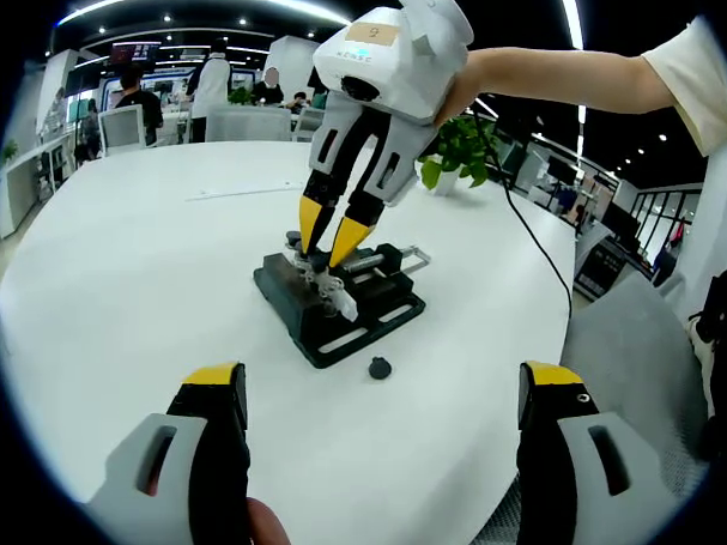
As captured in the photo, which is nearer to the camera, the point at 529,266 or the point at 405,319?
the point at 405,319

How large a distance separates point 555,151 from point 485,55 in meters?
5.864

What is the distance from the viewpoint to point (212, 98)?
1.431 m

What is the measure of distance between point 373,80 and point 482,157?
0.688 meters

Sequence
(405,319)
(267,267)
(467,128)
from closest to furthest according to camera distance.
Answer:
(267,267)
(405,319)
(467,128)

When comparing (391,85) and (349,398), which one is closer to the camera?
(391,85)

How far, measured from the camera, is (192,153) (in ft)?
2.088

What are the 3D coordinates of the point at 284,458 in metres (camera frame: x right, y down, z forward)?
(-0.055, 0.125, 0.130)

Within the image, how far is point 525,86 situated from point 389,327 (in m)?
0.268

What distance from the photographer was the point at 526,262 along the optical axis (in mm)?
495

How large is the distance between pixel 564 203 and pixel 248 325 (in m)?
5.219

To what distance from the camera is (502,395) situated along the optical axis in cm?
20.4

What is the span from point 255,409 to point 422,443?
126 millimetres

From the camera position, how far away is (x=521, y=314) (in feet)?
1.068

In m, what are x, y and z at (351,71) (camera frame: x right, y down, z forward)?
(-0.007, -0.095, 0.092)

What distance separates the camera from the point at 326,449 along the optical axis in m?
0.143

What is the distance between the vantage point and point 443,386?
20.7 centimetres

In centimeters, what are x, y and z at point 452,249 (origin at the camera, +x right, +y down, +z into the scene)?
(16.5, -4.2, 45.1)

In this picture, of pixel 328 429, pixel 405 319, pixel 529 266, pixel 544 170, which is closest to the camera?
pixel 328 429

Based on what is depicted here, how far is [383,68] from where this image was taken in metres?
0.085

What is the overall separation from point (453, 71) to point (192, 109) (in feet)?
7.655

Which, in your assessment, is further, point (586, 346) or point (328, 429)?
point (586, 346)

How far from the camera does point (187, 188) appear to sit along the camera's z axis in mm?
416
